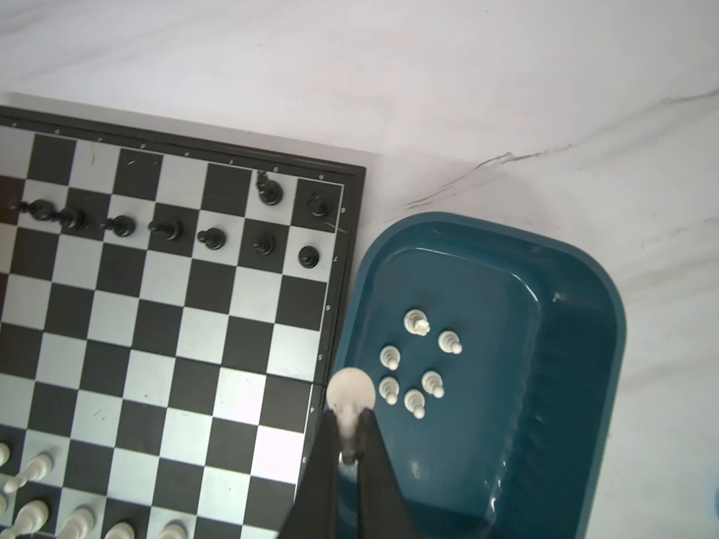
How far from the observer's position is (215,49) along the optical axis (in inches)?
9.61

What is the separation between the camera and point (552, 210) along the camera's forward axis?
25.4 centimetres

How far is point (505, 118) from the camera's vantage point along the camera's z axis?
0.251 meters

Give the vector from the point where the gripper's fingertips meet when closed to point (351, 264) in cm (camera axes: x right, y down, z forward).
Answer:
(-0.1, -5.0, 13.3)

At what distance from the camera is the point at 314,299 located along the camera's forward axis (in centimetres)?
23.0

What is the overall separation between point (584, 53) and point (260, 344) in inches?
13.51

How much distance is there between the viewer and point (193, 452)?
0.229 metres

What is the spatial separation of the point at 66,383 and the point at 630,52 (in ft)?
1.693

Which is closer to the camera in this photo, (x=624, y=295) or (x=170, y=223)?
(x=170, y=223)

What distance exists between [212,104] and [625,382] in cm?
40.1

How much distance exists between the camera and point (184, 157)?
0.225 metres

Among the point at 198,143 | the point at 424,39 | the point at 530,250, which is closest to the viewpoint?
the point at 530,250

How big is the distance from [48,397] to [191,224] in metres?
0.167

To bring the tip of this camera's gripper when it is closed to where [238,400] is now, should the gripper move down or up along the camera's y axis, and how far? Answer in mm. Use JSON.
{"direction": "down", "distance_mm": 47}

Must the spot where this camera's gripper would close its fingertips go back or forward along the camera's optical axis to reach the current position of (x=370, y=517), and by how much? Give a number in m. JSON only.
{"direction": "back", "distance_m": 0.037}

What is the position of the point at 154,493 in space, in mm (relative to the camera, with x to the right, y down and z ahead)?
(-156, 160, 229)

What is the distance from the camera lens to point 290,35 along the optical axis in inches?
9.67

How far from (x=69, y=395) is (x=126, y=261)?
10.6 cm

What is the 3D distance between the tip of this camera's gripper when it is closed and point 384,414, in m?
0.167

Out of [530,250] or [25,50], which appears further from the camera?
[25,50]

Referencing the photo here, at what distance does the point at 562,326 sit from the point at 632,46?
0.226m

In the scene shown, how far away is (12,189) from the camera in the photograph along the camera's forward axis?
22.2cm

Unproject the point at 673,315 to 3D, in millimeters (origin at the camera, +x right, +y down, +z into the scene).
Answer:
(251, 34, 257)

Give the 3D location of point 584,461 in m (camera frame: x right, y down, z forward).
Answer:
(0.136, 0.108, 0.195)

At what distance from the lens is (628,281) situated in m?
0.256

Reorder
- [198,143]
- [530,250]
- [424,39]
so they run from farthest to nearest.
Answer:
1. [424,39]
2. [198,143]
3. [530,250]
